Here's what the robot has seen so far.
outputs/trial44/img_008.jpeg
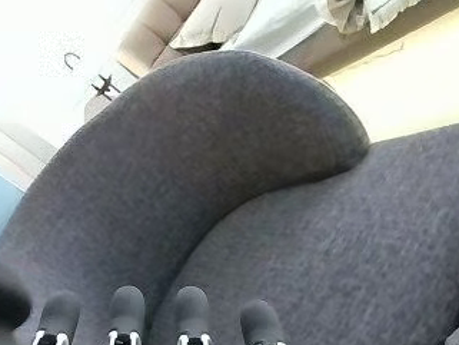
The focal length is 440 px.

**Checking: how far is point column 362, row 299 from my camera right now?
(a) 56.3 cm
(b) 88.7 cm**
a

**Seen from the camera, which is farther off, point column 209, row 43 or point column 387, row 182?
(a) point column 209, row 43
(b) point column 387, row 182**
a

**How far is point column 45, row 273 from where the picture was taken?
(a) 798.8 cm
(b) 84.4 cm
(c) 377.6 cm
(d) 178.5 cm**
b

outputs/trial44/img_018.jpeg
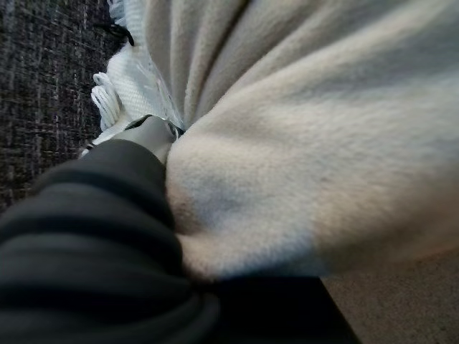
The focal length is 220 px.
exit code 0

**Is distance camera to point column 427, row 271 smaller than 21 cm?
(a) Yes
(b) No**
b

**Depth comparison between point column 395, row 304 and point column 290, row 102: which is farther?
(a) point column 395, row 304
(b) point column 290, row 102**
a

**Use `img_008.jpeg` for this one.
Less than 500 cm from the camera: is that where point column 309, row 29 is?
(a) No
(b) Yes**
b

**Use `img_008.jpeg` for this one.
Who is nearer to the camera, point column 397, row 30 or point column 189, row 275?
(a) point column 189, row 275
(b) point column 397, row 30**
a

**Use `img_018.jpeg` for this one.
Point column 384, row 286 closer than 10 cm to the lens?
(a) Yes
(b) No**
b

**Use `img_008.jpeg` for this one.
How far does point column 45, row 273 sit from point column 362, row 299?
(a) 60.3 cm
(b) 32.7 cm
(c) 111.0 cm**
a

